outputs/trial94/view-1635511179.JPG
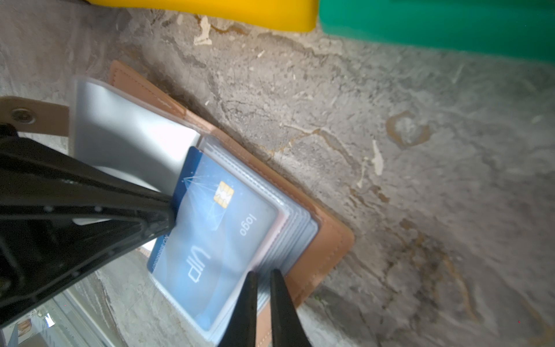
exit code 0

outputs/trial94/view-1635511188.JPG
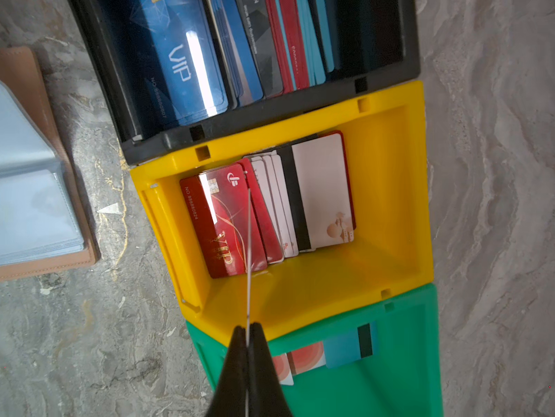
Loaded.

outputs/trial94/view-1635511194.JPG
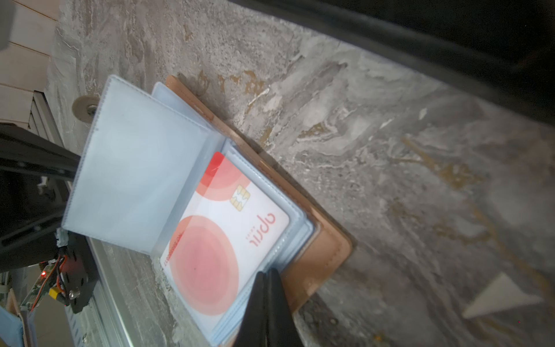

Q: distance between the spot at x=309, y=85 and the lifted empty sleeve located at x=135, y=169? 10.6 centimetres
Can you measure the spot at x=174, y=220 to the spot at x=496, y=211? 15.2 centimetres
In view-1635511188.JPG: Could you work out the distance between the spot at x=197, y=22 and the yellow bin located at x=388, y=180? 16.2 centimetres
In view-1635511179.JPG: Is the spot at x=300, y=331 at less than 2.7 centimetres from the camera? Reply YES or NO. NO
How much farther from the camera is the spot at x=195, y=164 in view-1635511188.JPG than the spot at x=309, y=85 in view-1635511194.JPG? 2.2 centimetres
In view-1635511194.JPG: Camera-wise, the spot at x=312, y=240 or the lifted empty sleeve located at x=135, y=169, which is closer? the spot at x=312, y=240
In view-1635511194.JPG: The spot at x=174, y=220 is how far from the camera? 12.9 centimetres
